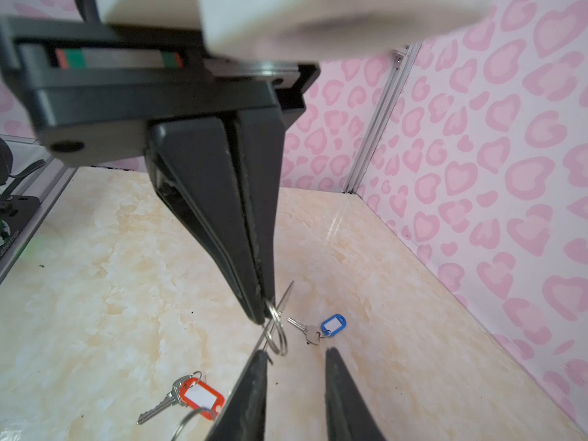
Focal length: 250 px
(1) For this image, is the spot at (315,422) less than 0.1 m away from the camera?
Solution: no
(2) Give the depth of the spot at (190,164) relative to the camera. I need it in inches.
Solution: 3.1 in
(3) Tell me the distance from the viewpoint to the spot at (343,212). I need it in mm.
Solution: 670 mm
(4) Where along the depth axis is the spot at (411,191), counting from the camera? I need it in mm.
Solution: 656 mm
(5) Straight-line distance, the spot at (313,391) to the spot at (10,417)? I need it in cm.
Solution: 27.1 cm
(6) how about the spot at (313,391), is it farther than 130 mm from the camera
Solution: yes
